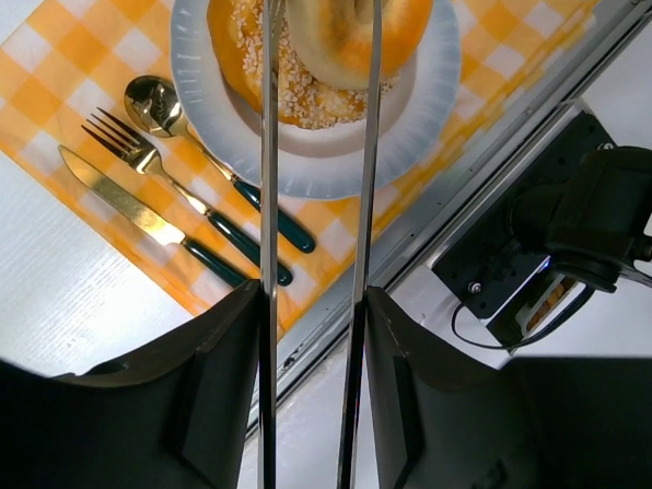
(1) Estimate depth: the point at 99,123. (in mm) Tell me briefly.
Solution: The camera is separated from the point at 99,123 by 314 mm.
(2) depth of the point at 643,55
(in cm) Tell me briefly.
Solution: Measured from the camera, the point at 643,55 is 38.0 cm away.
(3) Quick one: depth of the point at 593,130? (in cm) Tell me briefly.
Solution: From where the picture was taken, the point at 593,130 is about 37.7 cm away.
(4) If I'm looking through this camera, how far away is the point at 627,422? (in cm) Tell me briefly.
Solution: In this image, the depth of the point at 627,422 is roughly 3.1 cm.
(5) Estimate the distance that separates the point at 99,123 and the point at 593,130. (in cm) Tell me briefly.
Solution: Measured in 3D, the distance from the point at 99,123 to the point at 593,130 is 41.0 cm.
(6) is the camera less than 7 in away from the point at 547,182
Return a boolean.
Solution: False
